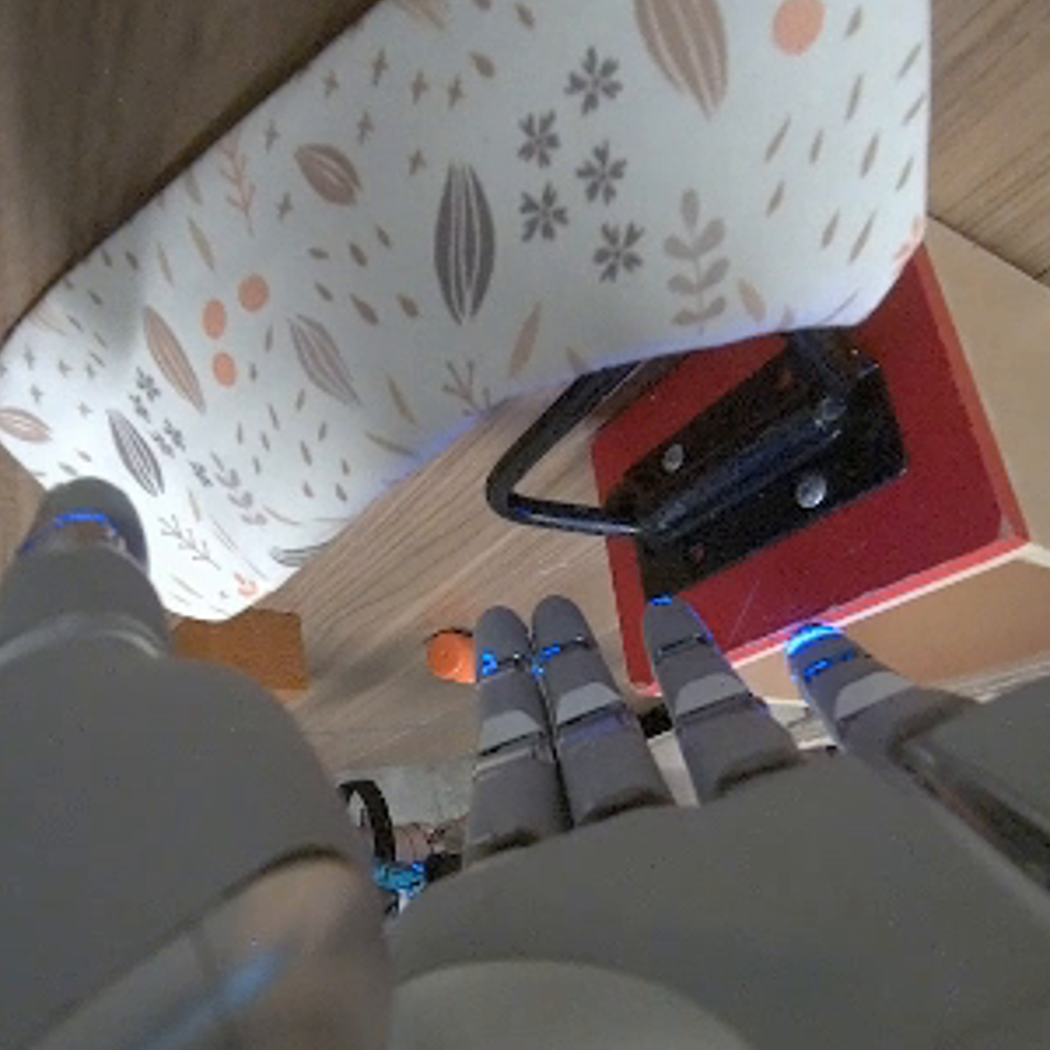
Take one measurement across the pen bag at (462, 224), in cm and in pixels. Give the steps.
Real span ≈ 19.1 cm
Opposite edges: (1, 441), (929, 5)
Apparent span = √((929 − 1)² + (441 − 5)²) = 1025 px
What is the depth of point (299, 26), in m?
0.126
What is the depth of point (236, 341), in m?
0.143
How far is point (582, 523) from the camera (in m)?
0.238
